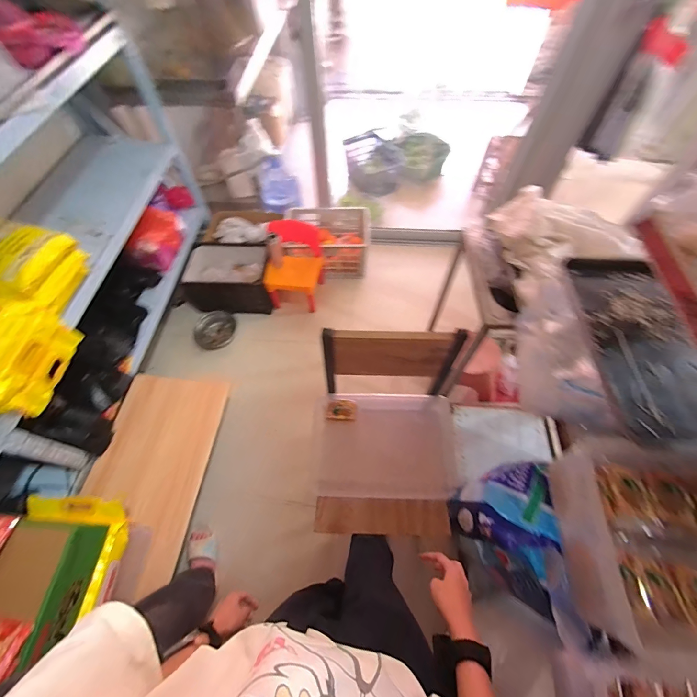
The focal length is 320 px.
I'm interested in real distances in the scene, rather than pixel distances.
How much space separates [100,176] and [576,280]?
178.1cm

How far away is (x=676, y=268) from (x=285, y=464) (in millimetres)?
1360

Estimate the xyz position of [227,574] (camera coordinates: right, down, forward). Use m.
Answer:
(-0.453, 0.848, 1.206)

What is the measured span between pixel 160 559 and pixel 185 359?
905 mm

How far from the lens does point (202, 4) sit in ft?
4.385

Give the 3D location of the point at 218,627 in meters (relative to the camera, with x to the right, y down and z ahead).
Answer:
(-0.211, 0.452, 0.521)

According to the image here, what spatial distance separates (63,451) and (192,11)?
1763mm

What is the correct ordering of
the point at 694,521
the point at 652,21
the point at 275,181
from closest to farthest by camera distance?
the point at 694,521, the point at 652,21, the point at 275,181

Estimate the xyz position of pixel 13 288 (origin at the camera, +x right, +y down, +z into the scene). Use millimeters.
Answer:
(-927, -166, 889)

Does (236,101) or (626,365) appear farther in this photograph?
(236,101)

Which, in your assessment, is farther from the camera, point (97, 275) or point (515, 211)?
point (97, 275)

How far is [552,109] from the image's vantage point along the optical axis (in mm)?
1353

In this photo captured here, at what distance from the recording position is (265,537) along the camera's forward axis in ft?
4.163

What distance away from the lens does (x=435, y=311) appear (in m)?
1.372

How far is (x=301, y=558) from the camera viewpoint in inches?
47.67

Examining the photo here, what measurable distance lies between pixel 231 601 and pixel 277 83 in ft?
8.845

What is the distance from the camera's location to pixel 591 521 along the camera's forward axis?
522 millimetres

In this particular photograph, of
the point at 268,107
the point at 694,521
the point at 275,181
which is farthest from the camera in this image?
the point at 268,107

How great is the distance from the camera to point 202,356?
1.669 metres

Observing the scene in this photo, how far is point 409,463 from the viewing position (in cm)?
96.8

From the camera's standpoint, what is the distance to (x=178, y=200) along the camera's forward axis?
163.5 centimetres

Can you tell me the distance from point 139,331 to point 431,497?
132.7 centimetres

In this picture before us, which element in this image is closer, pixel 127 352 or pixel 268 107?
pixel 127 352
